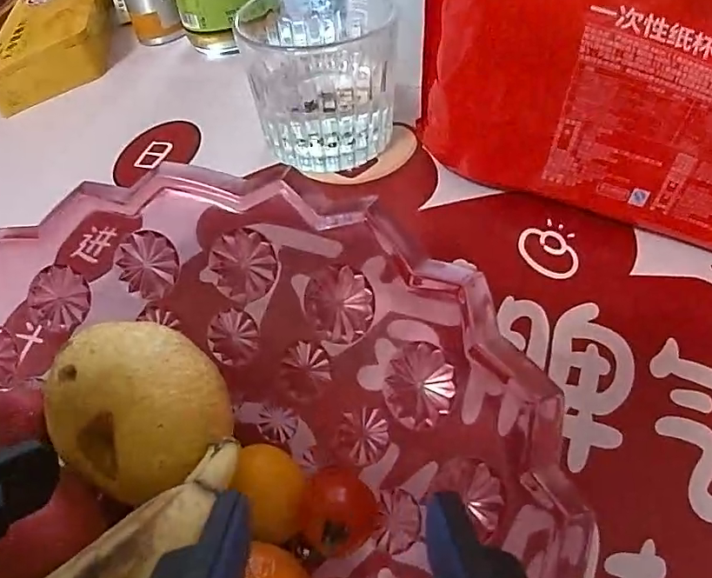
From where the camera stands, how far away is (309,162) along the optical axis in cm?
29.3

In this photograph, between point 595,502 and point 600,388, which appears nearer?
point 595,502

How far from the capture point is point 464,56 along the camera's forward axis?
220 millimetres

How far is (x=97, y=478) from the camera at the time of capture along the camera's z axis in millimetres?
163

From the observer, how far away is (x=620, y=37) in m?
0.18

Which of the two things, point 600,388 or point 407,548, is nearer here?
point 407,548

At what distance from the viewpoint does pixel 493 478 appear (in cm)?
15.0

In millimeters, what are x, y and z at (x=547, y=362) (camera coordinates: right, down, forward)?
(86, 31, 227)

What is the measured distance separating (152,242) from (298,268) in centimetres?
6.4

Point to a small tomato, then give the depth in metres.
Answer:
(338,508), 0.158 metres

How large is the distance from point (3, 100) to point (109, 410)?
357mm

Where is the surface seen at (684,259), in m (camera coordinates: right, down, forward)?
(0.183, -0.023, 0.257)

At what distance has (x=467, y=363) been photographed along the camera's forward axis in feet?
0.54

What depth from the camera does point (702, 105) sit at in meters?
0.18

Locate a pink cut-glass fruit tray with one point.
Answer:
[475,307]

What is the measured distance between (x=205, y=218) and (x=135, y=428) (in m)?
0.09

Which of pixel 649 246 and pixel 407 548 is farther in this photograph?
pixel 649 246

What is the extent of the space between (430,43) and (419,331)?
0.476 ft

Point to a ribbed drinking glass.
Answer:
[320,87]

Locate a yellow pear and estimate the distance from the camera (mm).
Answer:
(140, 408), 157 mm

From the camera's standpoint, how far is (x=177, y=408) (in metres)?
0.16
